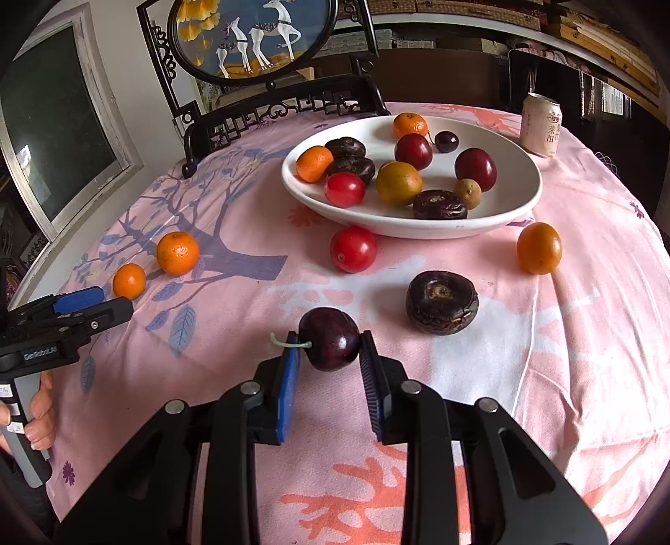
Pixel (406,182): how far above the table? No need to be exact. 3 centimeters
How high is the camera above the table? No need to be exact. 13 centimeters
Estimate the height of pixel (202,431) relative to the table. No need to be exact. 6 centimeters
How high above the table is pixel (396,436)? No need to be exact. 5 centimeters
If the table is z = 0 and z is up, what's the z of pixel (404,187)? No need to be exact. 3 centimeters
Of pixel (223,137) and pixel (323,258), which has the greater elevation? pixel (223,137)
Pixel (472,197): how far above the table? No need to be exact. 2 centimeters
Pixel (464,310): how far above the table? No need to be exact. 2 centimeters
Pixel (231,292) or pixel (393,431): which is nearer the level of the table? pixel (231,292)
